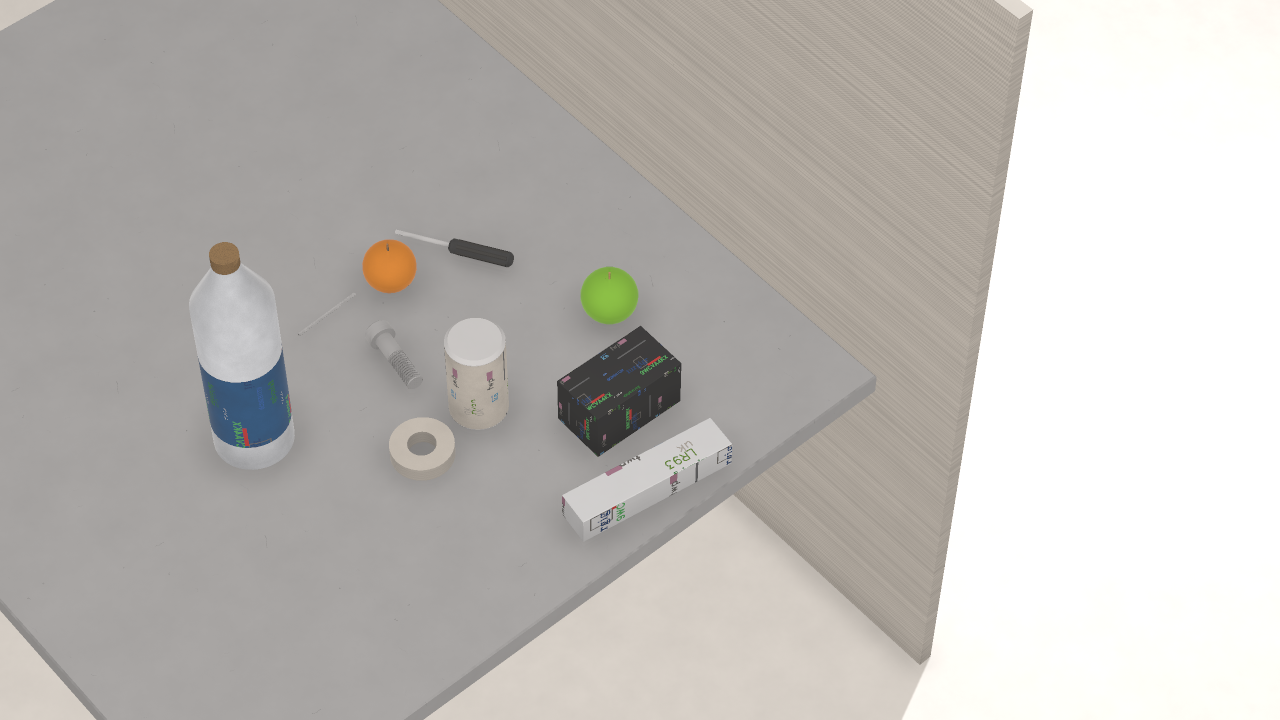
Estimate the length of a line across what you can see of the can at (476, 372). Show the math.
Actual size ≈ 6.4 cm
Opposite edges: (446, 375), (506, 371)
Size in the image = √((506 - 446)² + (375 - 371)²) = 60 px
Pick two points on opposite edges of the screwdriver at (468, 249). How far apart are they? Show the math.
Actual size ≈ 14.4 cm
Opposite edges: (395, 231), (513, 260)
Size in the image = √((513 - 395)² + (260 - 231)²) = 122 px
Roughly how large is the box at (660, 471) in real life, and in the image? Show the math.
Actual size ≈ 19.6 cm
Opposite edges: (568, 520), (726, 437)
Size in the image = √((726 - 568)² + (520 - 437)²) = 178 px
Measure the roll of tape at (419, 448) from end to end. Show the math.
Actual size ≈ 6.9 cm
Opposite edges: (390, 451), (454, 446)
Size in the image = √((454 - 390)² + (451 - 446)²) = 64 px
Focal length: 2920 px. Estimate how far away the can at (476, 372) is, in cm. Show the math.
Depth = focal length · actual size / size in the image = 2920 · 6.4 / 60 = 311.5 cm
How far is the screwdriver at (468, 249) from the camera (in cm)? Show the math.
Depth = focal length · actual size / size in the image = 2920 · 14.4 / 122 = 344.7 cm
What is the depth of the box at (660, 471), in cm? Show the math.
Depth = focal length · actual size / size in the image = 2920 · 19.6 / 178 = 321.5 cm
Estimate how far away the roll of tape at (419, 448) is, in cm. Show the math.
Depth = focal length · actual size / size in the image = 2920 · 6.9 / 64 = 314.8 cm
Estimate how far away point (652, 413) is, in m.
3.186
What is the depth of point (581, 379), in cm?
314.3
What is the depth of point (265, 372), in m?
3.035
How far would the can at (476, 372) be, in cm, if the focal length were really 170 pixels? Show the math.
Depth = focal length · actual size / size in the image = 170 · 6.4 / 60 = 18.1 cm
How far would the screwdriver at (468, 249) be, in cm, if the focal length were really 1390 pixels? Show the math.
Depth = focal length · actual size / size in the image = 1390 · 14.4 / 122 = 164.1 cm
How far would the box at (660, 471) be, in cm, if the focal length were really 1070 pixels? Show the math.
Depth = focal length · actual size / size in the image = 1070 · 19.6 / 178 = 117.8 cm
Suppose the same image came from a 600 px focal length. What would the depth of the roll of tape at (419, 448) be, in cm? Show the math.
Depth = focal length · actual size / size in the image = 600 · 6.9 / 64 = 64.7 cm
